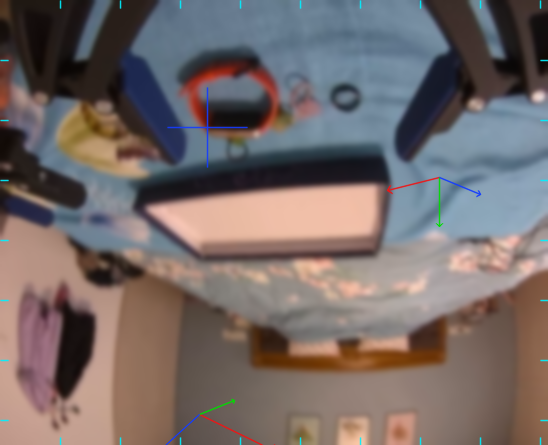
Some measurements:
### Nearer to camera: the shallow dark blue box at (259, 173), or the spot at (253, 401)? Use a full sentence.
The nearer to the camera, of the shallow dark blue box at (259, 173) and the spot at (253, 401), is the shallow dark blue box at (259, 173).

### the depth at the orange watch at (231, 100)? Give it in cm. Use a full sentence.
The orange watch at (231, 100) is at a depth of 19.0 centimetres.

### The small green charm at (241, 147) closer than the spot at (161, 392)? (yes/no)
Yes.

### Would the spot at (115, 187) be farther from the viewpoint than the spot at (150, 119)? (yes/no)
Yes.

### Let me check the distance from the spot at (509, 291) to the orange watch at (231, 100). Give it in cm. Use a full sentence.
From the spot at (509, 291) to the orange watch at (231, 100) it is 306.9 centimetres.

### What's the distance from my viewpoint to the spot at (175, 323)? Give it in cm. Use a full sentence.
In camera coordinates, the spot at (175, 323) has a depth of 248.4 centimetres.

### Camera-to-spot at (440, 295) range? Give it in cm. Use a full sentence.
From where the picture was taken, the spot at (440, 295) is about 97.1 centimetres away.

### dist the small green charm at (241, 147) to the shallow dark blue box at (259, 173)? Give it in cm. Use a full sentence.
As the crow flies, the small green charm at (241, 147) to the shallow dark blue box at (259, 173) is 3.4 centimetres.

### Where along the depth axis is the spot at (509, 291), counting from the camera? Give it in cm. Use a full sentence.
The range from the camera to the spot at (509, 291) is 181.6 centimetres.

